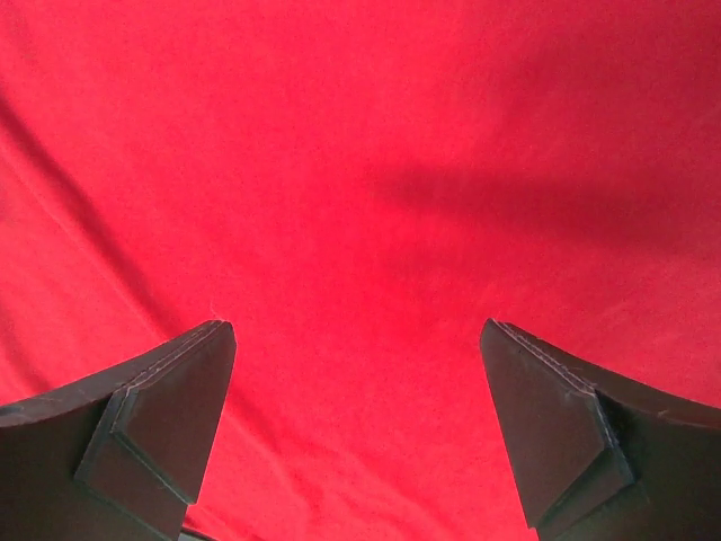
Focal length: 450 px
In the pointing direction, the distance still to close between the jaws and the red cloth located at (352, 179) is 8.5 centimetres.
